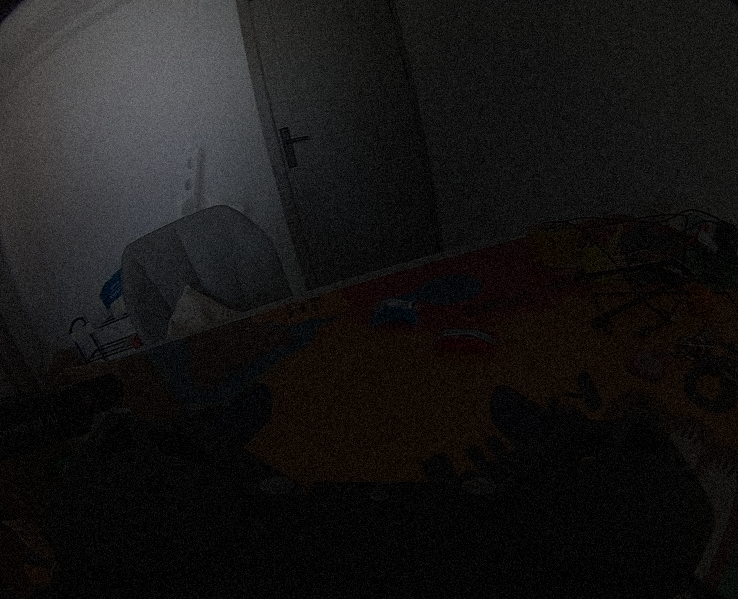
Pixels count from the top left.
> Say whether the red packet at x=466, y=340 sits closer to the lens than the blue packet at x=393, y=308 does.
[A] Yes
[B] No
A
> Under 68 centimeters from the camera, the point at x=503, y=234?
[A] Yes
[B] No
B
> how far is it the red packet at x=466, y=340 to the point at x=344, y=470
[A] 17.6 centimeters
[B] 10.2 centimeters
A
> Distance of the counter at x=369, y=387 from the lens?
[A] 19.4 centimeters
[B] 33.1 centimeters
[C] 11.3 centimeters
B
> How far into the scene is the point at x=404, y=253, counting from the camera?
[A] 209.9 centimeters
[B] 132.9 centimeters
A
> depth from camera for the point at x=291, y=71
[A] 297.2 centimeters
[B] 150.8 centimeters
B
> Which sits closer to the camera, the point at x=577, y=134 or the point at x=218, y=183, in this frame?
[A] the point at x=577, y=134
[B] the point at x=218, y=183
A
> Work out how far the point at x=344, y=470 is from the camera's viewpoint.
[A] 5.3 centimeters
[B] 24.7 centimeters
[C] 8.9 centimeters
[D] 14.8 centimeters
B
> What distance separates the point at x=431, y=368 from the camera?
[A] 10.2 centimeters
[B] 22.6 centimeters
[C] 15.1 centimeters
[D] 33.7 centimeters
D
